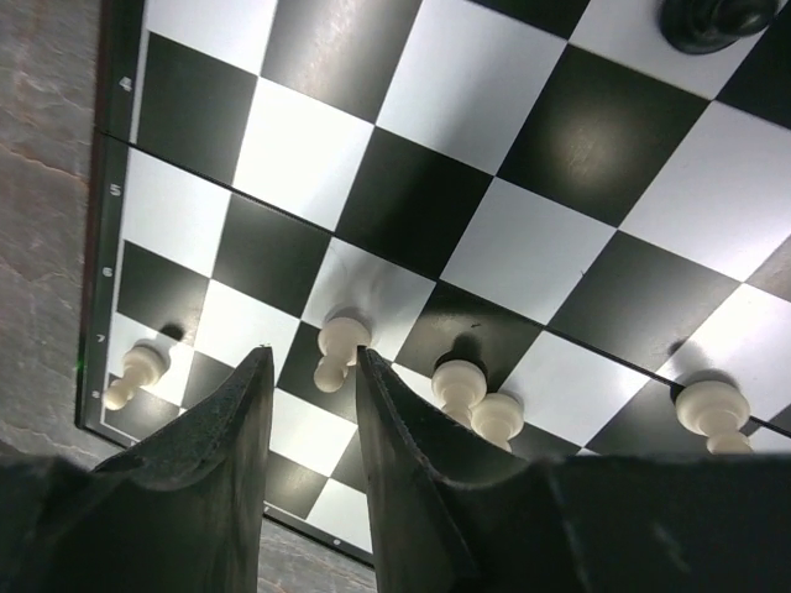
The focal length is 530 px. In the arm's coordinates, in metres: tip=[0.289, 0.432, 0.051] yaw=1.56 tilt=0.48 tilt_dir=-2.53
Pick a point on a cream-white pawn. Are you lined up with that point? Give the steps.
Cream-white pawn: pixel (713, 410)
Where the gripper would land: (322, 342)
Error right in the image ≈ 0.102 m
Error up in the image ≈ -0.003 m
Image right, in the arm's axes = (cos(yaw), sin(yaw)) = (cos(1.56), sin(1.56)) = (0.011, 1.000)
Image up, in the arm's axes = (-sin(yaw), cos(yaw)) = (-1.000, 0.011)
Move = error right · image right + error up · image up = 0.102 · (0.011, 1.000) + (-0.003) · (-1.000, 0.011) = (0.004, 0.102) m
Goal = tip + move = (0.289, 0.432) + (0.004, 0.102) = (0.293, 0.534) m
Distance to move = √(0.004² + 0.102²) = 0.102 m
Lined up (within 0.02 m)? 0.102 ≥ 0.02, so no
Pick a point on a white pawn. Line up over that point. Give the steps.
White pawn: pixel (142, 361)
Where the gripper would land: (322, 342)
Error right in the image ≈ -0.069 m
Error up in the image ≈ -0.025 m
Image right, in the arm's axes = (cos(yaw), sin(yaw)) = (cos(1.56), sin(1.56)) = (0.011, 1.000)
Image up, in the arm's axes = (-sin(yaw), cos(yaw)) = (-1.000, 0.011)
Move = error right · image right + error up · image up = -0.069 · (0.011, 1.000) + (-0.025) · (-1.000, 0.011) = (0.024, -0.069) m
Goal = tip + move = (0.289, 0.432) + (0.024, -0.069) = (0.313, 0.363) m
Distance to move = √(0.024² + (-0.069)²) = 0.073 m
Lined up to begin with (within 0.02 m)? 0.073 ≥ 0.02, so no
